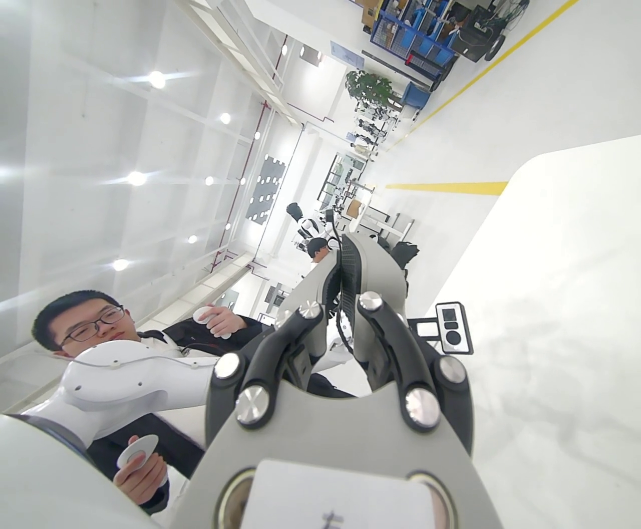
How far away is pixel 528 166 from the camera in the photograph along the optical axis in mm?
465

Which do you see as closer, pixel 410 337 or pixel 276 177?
pixel 410 337

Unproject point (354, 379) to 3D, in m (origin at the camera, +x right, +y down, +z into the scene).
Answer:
(0.163, 1.445, 2.429)

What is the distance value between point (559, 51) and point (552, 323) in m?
2.349

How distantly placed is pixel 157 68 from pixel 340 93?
4.241m

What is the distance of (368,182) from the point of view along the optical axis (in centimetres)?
628.9

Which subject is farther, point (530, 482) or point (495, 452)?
point (495, 452)

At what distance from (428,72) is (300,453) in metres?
5.822

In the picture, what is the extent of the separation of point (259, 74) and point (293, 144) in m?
1.817

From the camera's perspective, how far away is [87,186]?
331.6 cm

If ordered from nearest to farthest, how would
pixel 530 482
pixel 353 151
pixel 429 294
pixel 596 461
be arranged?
1. pixel 596 461
2. pixel 530 482
3. pixel 429 294
4. pixel 353 151

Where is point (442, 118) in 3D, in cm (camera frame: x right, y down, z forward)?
(156.1, -196.3, 338.7)

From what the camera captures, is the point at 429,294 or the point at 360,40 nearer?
the point at 429,294

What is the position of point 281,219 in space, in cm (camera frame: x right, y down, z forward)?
(-175.9, -82.9, 668.9)

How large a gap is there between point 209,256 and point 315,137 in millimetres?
4535

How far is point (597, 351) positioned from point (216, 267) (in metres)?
7.347

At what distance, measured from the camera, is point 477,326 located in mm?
407

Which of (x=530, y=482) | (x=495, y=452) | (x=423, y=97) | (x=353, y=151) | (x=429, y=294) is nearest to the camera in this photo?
(x=530, y=482)

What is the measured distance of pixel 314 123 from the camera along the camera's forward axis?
649.9cm

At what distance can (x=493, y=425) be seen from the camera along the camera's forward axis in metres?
0.313

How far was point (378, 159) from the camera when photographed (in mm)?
6417

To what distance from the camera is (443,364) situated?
70 mm

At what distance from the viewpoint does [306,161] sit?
6.565m
